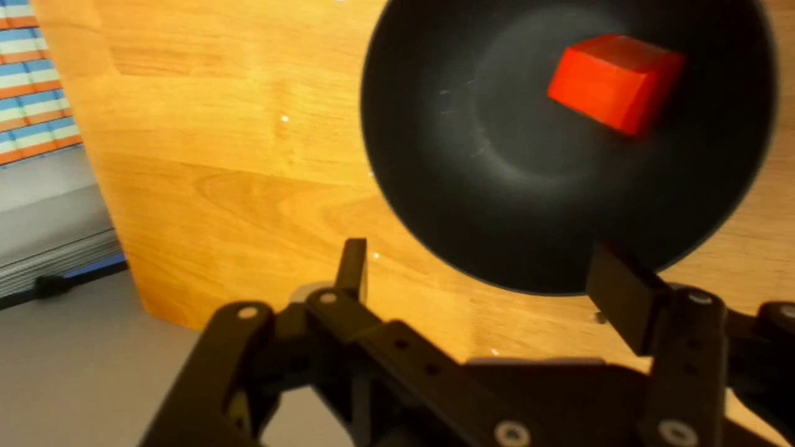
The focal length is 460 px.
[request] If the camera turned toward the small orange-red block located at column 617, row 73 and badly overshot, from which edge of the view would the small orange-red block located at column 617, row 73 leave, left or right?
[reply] left
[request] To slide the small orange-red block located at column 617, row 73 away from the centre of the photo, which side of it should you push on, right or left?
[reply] left
